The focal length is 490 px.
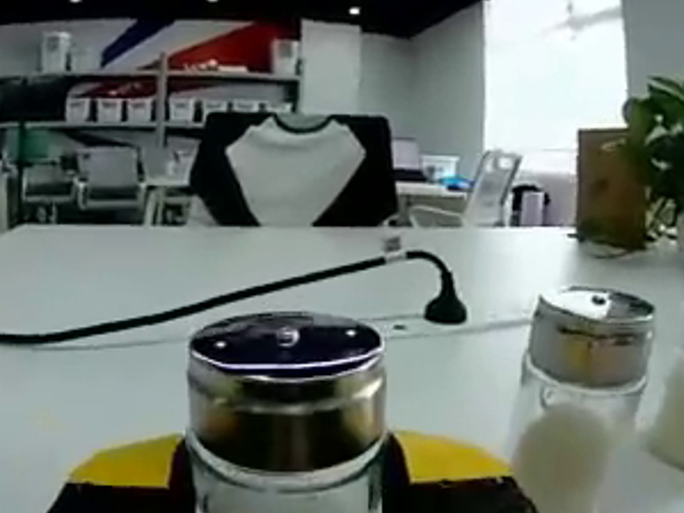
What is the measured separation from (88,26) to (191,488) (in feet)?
17.928

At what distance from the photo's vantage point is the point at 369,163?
1.054 meters

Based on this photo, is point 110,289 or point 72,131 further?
point 72,131

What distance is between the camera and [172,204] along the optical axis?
3279mm

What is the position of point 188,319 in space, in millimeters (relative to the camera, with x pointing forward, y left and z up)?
(372, 123, -52)

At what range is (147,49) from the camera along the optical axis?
4386 millimetres

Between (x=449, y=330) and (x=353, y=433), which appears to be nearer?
(x=353, y=433)

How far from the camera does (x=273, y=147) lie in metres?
1.076

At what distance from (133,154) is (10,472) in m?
4.443

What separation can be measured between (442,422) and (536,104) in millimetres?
3748

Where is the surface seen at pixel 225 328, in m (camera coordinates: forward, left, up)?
(0.108, 0.027, -0.017)

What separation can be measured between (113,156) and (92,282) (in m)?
4.139

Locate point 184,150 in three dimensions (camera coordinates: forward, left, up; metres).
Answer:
(4.554, 1.574, 1.063)

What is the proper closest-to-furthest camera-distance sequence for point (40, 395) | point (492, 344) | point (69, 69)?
1. point (40, 395)
2. point (492, 344)
3. point (69, 69)

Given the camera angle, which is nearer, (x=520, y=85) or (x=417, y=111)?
(x=520, y=85)

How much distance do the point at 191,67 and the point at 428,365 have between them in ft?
15.739

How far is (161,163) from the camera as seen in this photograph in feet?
14.725

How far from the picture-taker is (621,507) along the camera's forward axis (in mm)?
158

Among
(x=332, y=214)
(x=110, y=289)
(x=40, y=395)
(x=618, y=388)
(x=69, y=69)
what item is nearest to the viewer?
(x=618, y=388)

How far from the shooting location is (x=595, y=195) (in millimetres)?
945

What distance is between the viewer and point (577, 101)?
2982mm

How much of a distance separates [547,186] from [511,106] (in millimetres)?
821

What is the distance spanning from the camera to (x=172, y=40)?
14.624 ft
